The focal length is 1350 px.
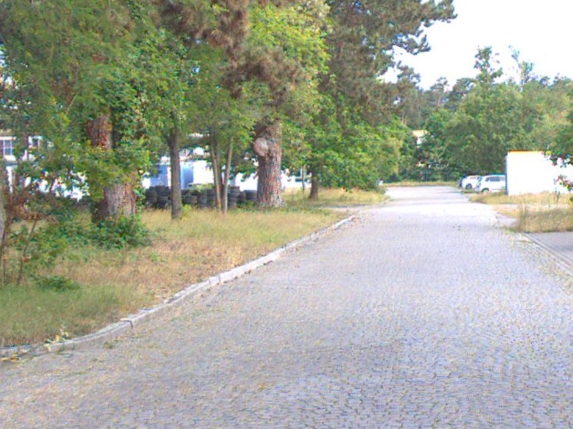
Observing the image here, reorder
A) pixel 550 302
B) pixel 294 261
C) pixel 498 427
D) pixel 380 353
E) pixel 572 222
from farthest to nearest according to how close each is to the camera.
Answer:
pixel 572 222 → pixel 294 261 → pixel 550 302 → pixel 380 353 → pixel 498 427

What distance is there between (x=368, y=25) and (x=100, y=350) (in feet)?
109

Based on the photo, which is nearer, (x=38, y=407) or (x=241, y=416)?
(x=241, y=416)

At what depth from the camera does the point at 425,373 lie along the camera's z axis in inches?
423

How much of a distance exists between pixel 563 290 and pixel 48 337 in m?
8.08

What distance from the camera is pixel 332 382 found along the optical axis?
10.5 metres

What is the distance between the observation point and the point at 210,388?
34.9ft

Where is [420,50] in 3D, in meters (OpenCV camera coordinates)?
(5.57, -6.51, 55.95)

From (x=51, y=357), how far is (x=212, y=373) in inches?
101

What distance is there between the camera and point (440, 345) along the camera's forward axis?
12718 mm

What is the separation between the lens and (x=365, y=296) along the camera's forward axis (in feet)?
60.7

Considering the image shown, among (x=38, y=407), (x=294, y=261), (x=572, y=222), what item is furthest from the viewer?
(x=572, y=222)

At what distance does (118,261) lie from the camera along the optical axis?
71.2 feet

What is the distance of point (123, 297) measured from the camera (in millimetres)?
16945

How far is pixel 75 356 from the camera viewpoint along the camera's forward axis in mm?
13553

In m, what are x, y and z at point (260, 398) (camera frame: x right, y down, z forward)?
(-0.18, 1.26, 9.82)

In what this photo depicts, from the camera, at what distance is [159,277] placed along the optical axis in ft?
66.9

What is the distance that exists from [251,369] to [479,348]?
88.2 inches

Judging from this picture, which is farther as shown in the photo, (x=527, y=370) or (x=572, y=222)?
(x=572, y=222)

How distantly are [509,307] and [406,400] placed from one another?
7.11 metres

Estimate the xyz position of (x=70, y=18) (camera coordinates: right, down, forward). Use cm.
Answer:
(-211, -185, 1369)

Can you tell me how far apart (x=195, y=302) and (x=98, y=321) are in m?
4.19

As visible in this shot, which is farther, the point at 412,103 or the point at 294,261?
the point at 412,103
